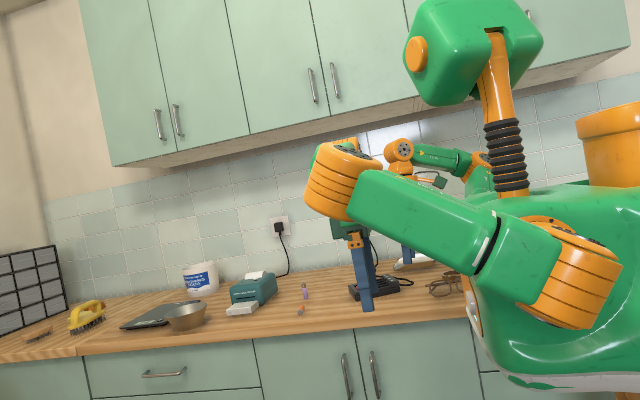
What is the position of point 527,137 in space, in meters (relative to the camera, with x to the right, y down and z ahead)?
(0.744, -0.224, 1.354)

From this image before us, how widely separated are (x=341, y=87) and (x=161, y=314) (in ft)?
3.034

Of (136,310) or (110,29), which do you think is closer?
(110,29)

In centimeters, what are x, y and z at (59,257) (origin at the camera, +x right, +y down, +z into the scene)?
(-126.7, 28.0, 183.8)

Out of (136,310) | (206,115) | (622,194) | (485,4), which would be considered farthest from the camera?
(136,310)

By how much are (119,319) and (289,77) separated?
1.027 meters

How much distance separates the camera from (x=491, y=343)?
43.1 cm

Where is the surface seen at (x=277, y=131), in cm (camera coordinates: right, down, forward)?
(-14.4, -23.2, 127.9)

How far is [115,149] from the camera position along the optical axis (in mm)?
1360

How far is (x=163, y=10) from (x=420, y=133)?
3.298 ft

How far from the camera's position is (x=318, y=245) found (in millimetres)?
1550

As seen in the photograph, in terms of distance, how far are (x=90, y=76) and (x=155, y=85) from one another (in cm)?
66.8

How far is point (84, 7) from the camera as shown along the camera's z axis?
1.349 meters

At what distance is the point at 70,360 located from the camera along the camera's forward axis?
1133 mm

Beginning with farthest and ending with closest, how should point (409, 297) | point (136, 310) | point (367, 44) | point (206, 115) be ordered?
1. point (136, 310)
2. point (206, 115)
3. point (367, 44)
4. point (409, 297)

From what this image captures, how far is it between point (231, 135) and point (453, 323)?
34.42 inches

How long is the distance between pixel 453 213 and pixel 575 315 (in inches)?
4.80

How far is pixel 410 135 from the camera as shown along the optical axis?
144.2 centimetres

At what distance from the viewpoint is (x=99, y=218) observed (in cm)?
177.2

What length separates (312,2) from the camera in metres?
1.172

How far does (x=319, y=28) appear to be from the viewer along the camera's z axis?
46.16 inches

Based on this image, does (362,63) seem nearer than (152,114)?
Yes
